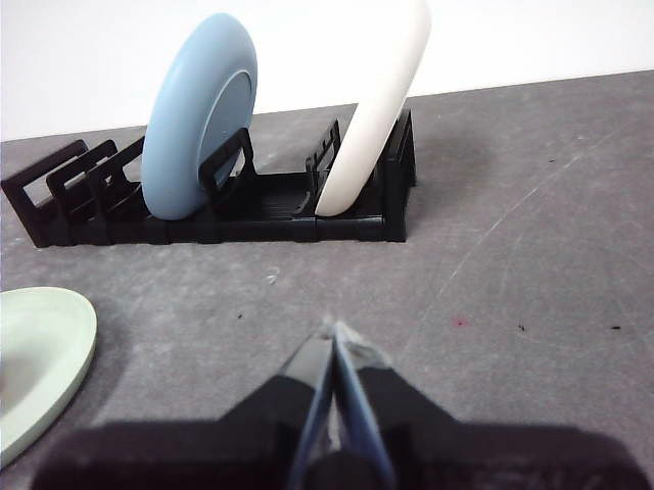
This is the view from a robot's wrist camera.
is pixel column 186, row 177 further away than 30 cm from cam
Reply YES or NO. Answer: YES.
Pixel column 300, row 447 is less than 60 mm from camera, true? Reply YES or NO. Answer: NO.
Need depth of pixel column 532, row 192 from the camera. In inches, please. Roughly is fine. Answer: Close to 17 in.
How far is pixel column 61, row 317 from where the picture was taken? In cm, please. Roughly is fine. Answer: 36 cm from the camera.
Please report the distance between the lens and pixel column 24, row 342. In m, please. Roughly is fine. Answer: Maybe 0.37 m.
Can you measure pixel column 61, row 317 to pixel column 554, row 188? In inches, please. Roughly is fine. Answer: 17 in
